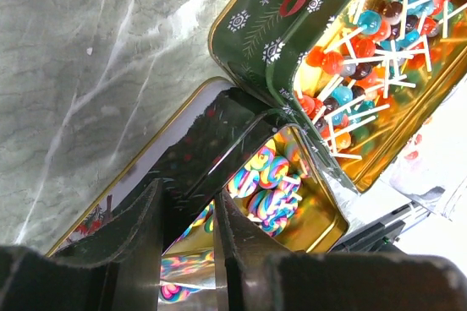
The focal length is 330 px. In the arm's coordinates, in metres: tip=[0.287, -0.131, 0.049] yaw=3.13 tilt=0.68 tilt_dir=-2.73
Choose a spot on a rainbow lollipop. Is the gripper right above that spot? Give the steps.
Rainbow lollipop: pixel (271, 175)
Going straight down, the gripper lands at: (153, 154)
Gap right in the picture ≈ 0.079 m
Gap up in the picture ≈ -0.042 m
Picture right, in the arm's axes = (cos(yaw), sin(yaw)) = (cos(3.13), sin(3.13)) = (-1.000, 0.012)
Picture up, in the arm's axes = (-sin(yaw), cos(yaw)) = (-0.012, -1.000)
Move = gap right × picture right + gap up × picture up = 0.079 × (-1.000, 0.012) + (-0.042) × (-0.012, -1.000) = (-0.078, 0.043) m
Goal = tip + move = (0.287, -0.131) + (-0.078, 0.043) = (0.209, -0.088) m
Length of the move = √((-0.078)² + 0.043²) = 0.089 m
Lined up (within 0.02 m)? 0.089 ≥ 0.02, so no
